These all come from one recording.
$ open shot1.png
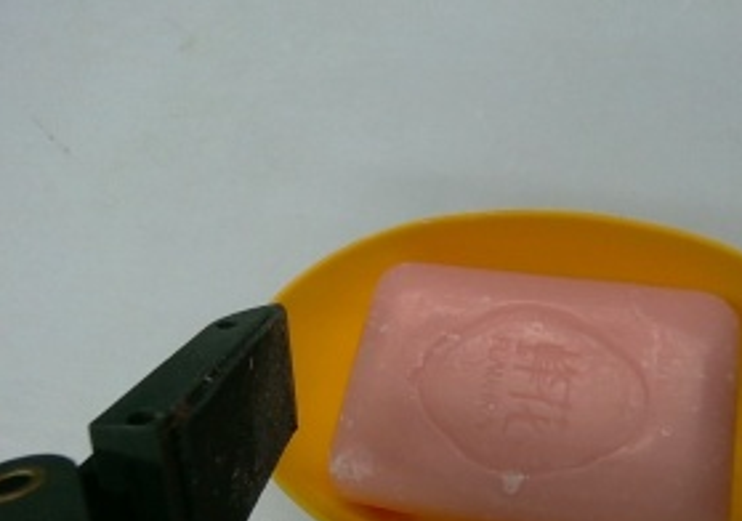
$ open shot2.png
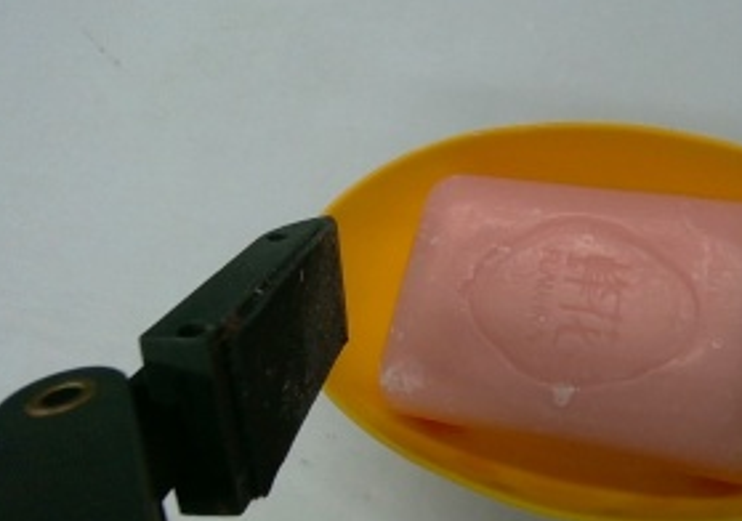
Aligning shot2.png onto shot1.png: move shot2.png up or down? down
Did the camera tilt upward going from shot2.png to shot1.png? yes
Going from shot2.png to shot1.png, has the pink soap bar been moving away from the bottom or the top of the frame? the top
